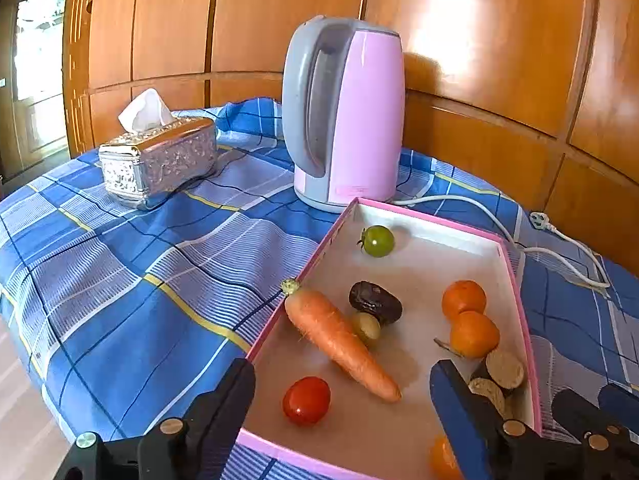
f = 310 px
Suppose someone stood far beyond both objects, looking straight back toward the camera. Which would be farther from them, the pink kettle or the carrot?
Answer: The carrot.
If y increases upward from the bottom of the image, is the y of the carrot minus the y of the pink kettle positive or negative?
Answer: Negative.
If someone blew on the blue checked cloth located at 129,311 from the side facing away from the middle of the photo, which way would it drift in the image, left or right?
Answer: Right.
